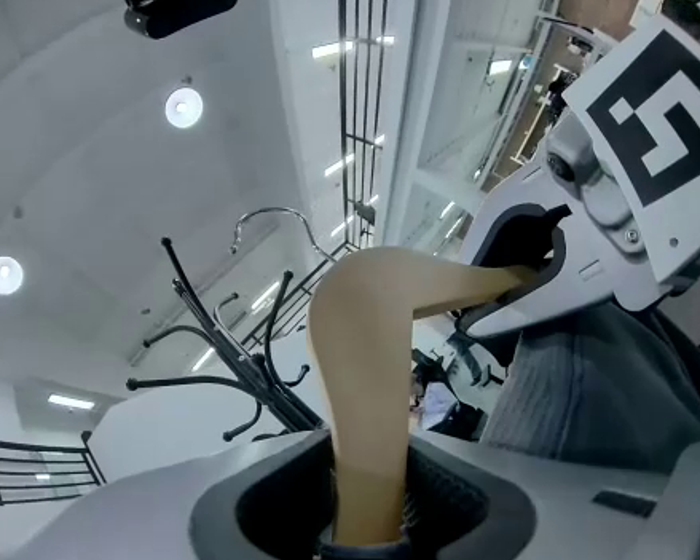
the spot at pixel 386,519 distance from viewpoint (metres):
0.064
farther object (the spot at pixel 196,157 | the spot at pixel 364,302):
spot at pixel 196,157
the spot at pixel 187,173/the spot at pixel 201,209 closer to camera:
spot at pixel 187,173
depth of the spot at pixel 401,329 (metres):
0.102
